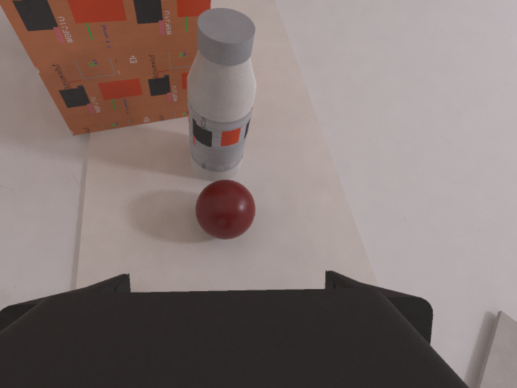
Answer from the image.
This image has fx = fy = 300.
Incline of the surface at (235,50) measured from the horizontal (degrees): 90
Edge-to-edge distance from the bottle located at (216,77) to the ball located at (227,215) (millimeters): 15
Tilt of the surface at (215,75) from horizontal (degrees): 70
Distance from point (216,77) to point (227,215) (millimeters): 83
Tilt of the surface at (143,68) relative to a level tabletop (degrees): 90
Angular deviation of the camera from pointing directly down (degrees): 31
